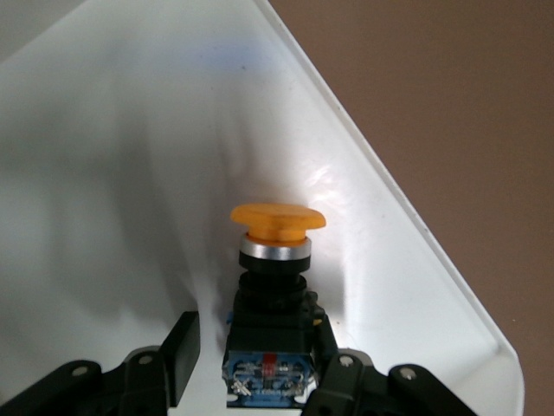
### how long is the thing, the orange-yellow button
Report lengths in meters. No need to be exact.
I'd say 0.04 meters.

